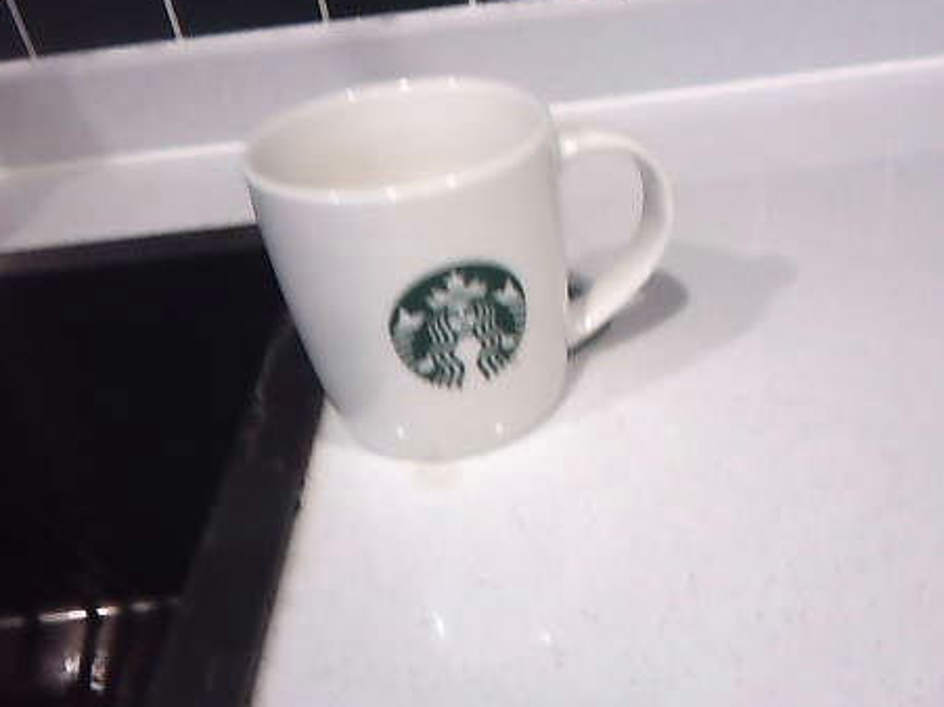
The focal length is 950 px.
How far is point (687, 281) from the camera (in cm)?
36.6
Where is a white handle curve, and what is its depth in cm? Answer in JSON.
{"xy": [620, 281], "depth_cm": 31.8}
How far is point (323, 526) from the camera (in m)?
0.275
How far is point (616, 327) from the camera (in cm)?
34.4
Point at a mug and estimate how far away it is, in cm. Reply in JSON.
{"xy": [402, 193], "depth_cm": 23.0}
